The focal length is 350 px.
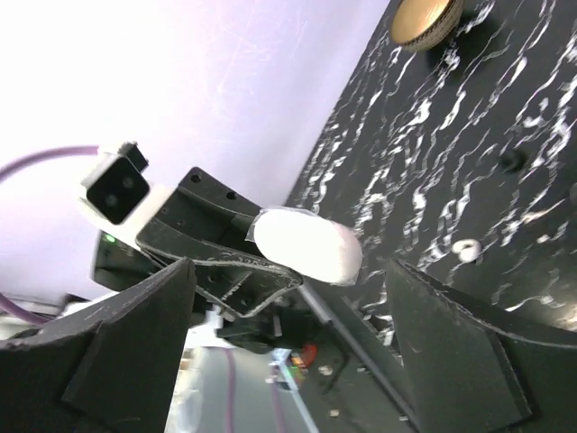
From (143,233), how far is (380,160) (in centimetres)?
40.6

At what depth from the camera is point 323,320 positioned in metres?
0.541

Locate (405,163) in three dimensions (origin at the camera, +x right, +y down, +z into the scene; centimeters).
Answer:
(16.3, -8.2, 50.9)

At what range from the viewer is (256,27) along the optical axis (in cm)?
63.7

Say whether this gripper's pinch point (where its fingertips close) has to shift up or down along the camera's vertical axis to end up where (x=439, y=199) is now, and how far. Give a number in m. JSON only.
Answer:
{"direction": "up", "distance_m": 0.045}

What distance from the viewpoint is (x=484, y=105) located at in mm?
432

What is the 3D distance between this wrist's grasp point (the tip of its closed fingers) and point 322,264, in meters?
0.045

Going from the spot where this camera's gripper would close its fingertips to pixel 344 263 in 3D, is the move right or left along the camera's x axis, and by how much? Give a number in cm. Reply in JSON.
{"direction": "right", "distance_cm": 3.0}

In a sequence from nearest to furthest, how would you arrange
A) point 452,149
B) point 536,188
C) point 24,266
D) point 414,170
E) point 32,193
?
point 536,188
point 452,149
point 414,170
point 32,193
point 24,266

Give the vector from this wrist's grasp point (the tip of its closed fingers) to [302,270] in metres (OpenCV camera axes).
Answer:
(0.008, 0.009, 0.052)

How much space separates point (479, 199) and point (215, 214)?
301mm

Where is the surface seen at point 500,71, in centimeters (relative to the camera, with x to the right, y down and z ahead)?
(25.5, -18.2, 42.7)

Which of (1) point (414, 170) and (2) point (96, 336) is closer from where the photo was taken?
(2) point (96, 336)

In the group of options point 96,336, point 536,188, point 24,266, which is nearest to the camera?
point 96,336

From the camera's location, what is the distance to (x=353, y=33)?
70.5cm

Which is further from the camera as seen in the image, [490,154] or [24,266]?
[24,266]

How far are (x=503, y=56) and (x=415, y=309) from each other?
454mm

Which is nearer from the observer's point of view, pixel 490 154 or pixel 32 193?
pixel 490 154

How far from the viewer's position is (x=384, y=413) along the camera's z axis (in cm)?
40.9

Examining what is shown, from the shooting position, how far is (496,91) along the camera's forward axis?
0.425 meters

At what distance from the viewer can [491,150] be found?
406 millimetres

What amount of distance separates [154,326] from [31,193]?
0.654m

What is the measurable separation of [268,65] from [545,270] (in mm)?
563

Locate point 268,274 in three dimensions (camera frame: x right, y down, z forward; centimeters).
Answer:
(-1.5, 3.4, 22.4)

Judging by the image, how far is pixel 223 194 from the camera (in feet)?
0.863

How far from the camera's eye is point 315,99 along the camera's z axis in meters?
0.734

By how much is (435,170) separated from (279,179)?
38.6 cm
